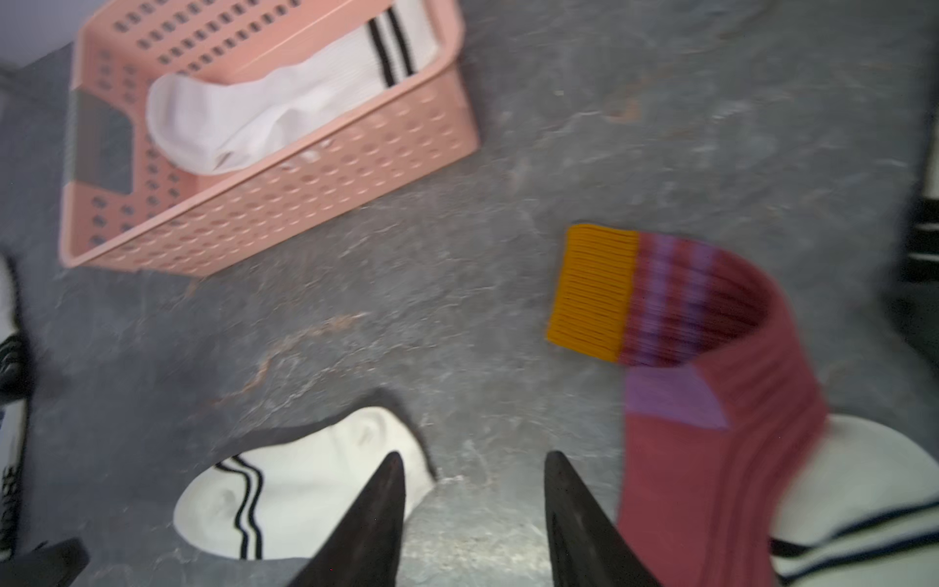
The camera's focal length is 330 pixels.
In a left-right mirrored copy of the photo, which side of the white sock seen at x=265, y=506 is the maroon sock seen at x=725, y=404 on, left or right? left
Imagine looking back at the camera from the far side of the scene. Would the maroon sock seen at x=725, y=404 be on your left or right compared to the white sock seen at x=265, y=506? left
